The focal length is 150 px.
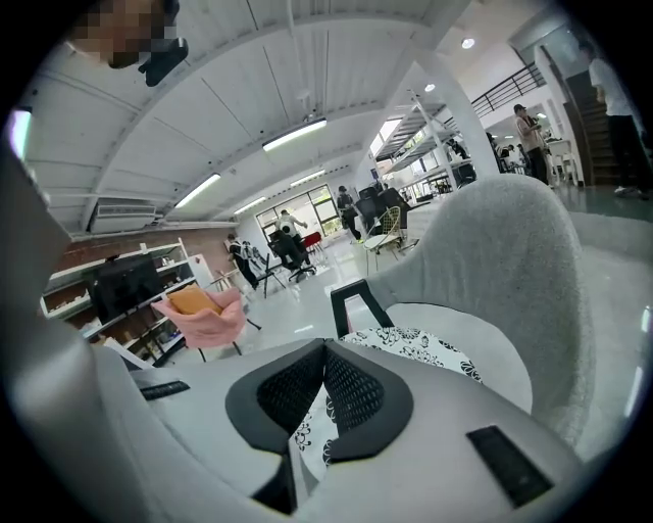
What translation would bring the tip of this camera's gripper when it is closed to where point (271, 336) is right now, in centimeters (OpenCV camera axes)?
(-57.9, 73.4, 136.1)

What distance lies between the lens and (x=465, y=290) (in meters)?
0.244

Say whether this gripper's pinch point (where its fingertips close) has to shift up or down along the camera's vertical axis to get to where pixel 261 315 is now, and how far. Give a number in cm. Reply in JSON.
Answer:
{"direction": "down", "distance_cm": 74.2}

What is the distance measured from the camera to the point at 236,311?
1313mm

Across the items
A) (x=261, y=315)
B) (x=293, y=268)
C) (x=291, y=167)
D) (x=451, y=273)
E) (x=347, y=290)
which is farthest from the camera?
(x=291, y=167)

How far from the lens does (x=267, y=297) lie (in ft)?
9.060

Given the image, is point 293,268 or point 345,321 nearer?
point 345,321

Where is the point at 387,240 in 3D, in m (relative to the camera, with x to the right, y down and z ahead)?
(0.529, -0.185, 1.324)

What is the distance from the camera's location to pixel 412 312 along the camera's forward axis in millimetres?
1065

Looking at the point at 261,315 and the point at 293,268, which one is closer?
the point at 261,315

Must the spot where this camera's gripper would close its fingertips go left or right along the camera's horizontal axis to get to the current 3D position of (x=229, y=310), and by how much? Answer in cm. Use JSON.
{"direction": "left", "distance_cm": 95.8}

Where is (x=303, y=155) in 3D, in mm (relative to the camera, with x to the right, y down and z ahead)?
(-643, -2768, 3569)

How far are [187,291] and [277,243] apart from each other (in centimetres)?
165.7

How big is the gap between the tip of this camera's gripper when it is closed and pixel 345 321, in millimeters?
348

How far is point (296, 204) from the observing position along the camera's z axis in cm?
481.9

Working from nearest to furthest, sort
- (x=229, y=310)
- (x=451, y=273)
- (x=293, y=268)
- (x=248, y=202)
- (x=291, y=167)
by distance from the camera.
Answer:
(x=451, y=273) < (x=229, y=310) < (x=293, y=268) < (x=291, y=167) < (x=248, y=202)

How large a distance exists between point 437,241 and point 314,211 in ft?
16.168

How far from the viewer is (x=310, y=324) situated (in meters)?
1.439

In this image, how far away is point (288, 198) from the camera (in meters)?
4.761

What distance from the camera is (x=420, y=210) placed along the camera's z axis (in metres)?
1.116

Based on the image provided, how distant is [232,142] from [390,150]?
3.037 metres

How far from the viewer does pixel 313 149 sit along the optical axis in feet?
11.397

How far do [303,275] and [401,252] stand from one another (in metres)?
1.977

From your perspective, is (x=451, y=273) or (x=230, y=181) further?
(x=230, y=181)

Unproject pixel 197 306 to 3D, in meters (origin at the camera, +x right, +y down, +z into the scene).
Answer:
(-1.307, 0.458, 1.241)

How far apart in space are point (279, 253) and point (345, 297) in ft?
8.466

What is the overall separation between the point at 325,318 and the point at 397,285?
118.8 cm
